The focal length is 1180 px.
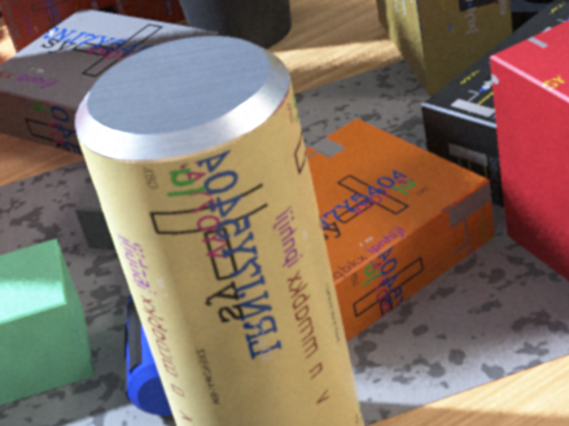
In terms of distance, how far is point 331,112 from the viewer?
51.8 cm

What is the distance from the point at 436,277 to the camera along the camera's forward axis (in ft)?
1.35

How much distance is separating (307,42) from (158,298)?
0.30 m

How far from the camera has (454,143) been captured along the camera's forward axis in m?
0.44

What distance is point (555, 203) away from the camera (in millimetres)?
385

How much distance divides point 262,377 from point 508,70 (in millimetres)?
137

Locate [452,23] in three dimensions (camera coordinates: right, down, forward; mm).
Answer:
(71, -79, 495)

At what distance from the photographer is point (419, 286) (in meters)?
0.41

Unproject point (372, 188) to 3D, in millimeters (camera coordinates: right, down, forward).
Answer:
(31, -9, 419)

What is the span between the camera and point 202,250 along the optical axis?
0.913 ft

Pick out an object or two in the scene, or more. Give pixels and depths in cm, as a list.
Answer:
- can (228, 269): 28.2 cm

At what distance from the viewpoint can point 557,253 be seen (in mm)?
397

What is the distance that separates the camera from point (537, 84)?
364 millimetres

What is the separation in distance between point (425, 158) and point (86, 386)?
0.14m
